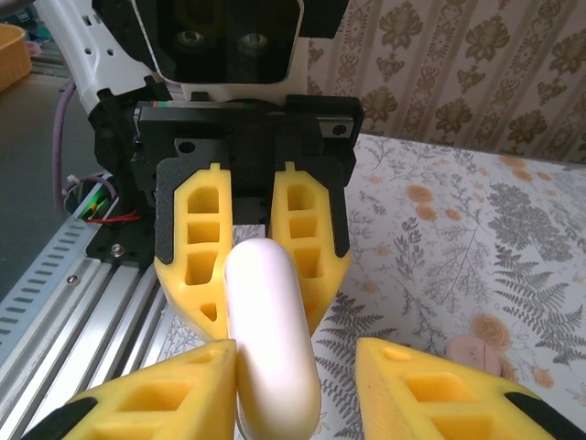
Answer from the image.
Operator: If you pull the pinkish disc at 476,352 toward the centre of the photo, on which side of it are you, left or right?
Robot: left
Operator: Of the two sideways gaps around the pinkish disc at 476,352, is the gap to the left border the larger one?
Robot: yes
